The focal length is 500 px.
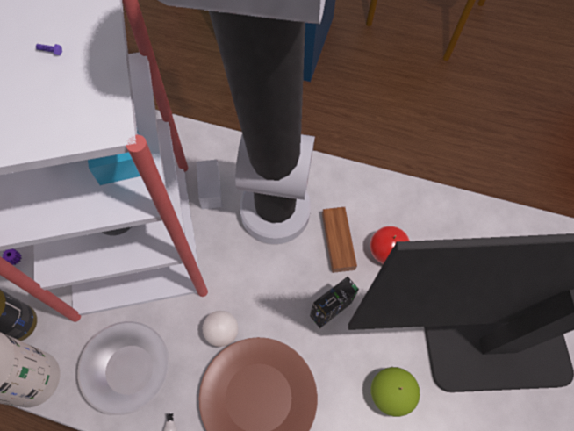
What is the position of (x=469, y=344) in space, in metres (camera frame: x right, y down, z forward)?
(0.291, 0.207, 0.812)

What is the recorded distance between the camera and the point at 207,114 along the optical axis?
209.8 cm

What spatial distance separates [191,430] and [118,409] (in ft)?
0.38

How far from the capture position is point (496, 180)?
1993 mm

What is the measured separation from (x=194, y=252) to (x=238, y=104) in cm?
42.1

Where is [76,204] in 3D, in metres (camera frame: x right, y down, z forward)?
(-0.244, -0.013, 0.575)

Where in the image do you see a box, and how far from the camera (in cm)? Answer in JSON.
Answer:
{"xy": [333, 302], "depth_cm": 75.8}

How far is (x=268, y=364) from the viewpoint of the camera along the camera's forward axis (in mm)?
795

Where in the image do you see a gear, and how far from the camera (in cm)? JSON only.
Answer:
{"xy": [11, 256], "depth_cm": 84.4}

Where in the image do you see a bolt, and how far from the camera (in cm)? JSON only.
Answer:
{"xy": [50, 48], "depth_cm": 47.4}

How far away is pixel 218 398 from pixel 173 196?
0.32 meters

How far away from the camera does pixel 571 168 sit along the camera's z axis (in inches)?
79.69

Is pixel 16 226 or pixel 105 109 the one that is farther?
pixel 16 226

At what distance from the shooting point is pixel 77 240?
71.3cm

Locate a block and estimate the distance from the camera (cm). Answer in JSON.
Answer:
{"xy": [209, 184], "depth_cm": 88.9}

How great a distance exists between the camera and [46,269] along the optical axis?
692 millimetres

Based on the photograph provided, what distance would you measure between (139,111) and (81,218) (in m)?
0.16

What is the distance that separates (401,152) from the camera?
203.9cm

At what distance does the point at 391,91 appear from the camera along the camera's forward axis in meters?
2.17
